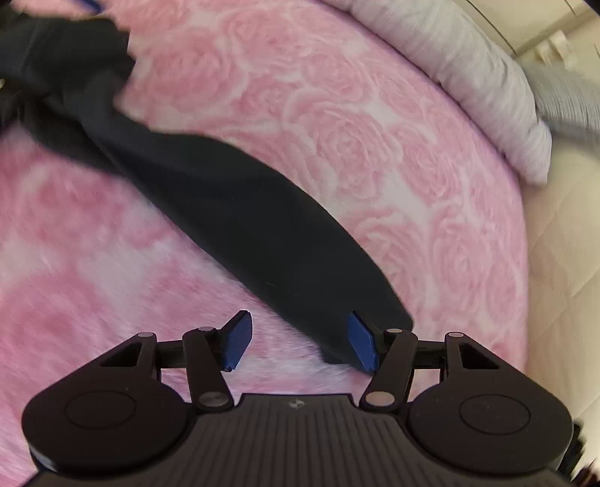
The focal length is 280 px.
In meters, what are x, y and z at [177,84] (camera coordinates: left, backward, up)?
(0.105, -0.193, 0.153)

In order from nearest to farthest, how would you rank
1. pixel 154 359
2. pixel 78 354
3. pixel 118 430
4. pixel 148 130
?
1. pixel 118 430
2. pixel 154 359
3. pixel 78 354
4. pixel 148 130

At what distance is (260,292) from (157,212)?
0.086 metres

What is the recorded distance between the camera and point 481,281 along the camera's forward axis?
296 mm

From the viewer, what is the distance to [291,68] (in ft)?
0.840

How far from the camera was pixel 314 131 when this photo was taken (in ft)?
0.789

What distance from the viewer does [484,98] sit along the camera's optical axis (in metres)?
0.365

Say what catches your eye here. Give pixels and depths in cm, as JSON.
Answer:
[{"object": "grey pillow", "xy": [472, 71], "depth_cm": 34.5}, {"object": "black garment", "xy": [240, 209], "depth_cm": 17.5}, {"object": "pink rose-patterned blanket", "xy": [375, 124], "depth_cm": 28.4}]

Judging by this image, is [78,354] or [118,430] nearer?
[118,430]

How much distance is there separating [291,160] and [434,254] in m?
0.170

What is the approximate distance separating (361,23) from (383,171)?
394 millimetres

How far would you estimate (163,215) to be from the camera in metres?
0.165

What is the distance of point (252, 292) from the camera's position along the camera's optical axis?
17.7cm

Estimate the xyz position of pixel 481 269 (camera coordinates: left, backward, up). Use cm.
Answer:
(-23.3, -30.2, -1.2)

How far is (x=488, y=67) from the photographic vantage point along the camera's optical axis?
1.083 feet

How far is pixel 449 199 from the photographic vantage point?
0.306 meters

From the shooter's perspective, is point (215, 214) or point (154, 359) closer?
point (154, 359)

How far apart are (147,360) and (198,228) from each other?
11.2cm
